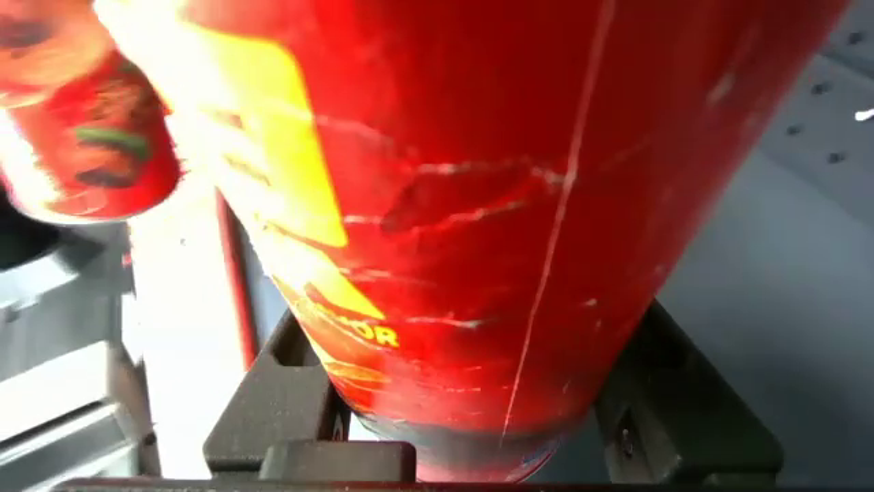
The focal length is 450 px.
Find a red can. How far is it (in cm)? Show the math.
Location: (96, 175)
Edges: (53, 92), (124, 218)
Size in pixels = √((124 − 53)² + (218 − 92)²) = 145 px
Actual size ≈ 5.8 cm
Distance = focal length × actual size / size in pixels = 450 × 5.8 / 145 = 18.0 cm
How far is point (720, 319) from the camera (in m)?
0.21
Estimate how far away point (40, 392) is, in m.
0.31
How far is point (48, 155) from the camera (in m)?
0.17
